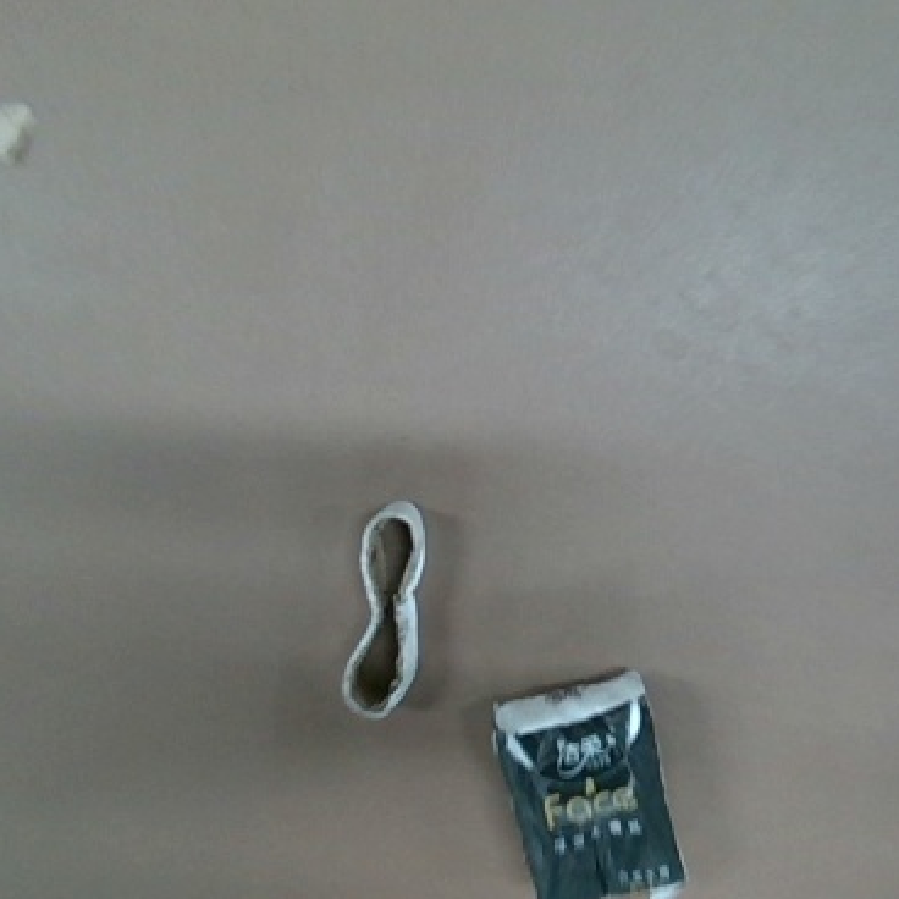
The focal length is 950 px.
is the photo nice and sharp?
no, it's a bit soft and grainy.

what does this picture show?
a pinched, pale loop that looks like a squashed cardboard tube and a dark packet with a white top lie on a plain greyish-brown surface, with a small pale bit at the left edge.

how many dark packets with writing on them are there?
there's just one.

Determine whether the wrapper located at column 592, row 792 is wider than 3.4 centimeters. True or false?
true

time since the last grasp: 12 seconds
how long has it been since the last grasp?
12 seconds

